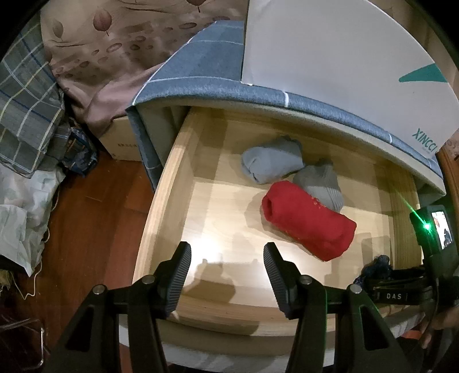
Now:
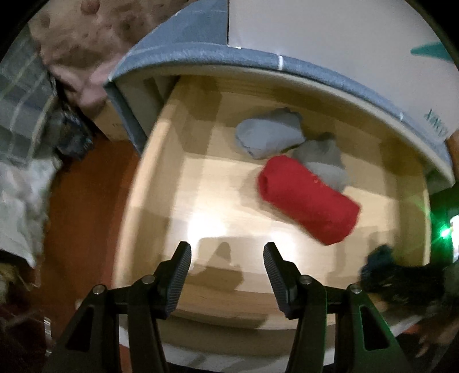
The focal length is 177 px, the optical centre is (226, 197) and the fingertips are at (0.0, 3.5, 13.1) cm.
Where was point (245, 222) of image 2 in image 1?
[250, 242]
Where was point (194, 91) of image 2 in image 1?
[204, 119]
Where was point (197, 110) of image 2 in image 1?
[206, 137]
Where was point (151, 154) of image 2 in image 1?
[168, 177]
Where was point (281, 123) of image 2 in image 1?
[283, 151]
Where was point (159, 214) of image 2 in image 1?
[171, 233]
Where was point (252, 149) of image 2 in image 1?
[256, 175]
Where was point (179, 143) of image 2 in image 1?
[190, 167]
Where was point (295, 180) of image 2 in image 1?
[296, 202]
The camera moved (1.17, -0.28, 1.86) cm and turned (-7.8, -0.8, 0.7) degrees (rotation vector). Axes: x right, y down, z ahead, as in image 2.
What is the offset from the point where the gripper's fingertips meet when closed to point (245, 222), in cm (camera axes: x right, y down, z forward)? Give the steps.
Match in image 1: (250, 242)
Lens distortion: small
Without the rotation = (250, 242) rotated by (7.8, 0.8, -0.7) degrees = (252, 217)
Parallax in x = 252 - 245 = 7 px, too small to triangulate
Depth ≈ 20.9 cm
Right of the camera = (x - centre x) × depth / focal length = (245 - 226) × 20.9 / 177 = 2.2 cm
Down from the camera = (y - centre y) × depth / focal length = (222 - 197) × 20.9 / 177 = 3.0 cm
From the fingertips = (right, down, depth) - fingertips = (2.2, 3.0, 20.9) - (0.0, 3.5, 13.1) = (2.2, -0.5, 7.8) cm
Between the fingers? no
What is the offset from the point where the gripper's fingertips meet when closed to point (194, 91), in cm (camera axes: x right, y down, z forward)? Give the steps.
Match in image 1: (204, 119)
Lens distortion: too large to triangulate
Depth ≈ 20.2 cm
Right of the camera ≈ -4.3 cm
Down from the camera ≈ -14.2 cm
From the fingertips = (right, down, depth) - fingertips = (-4.3, -14.2, 20.2) - (0.0, 3.5, 13.1) = (-4.3, -17.7, 7.1) cm
Between the fingers? no
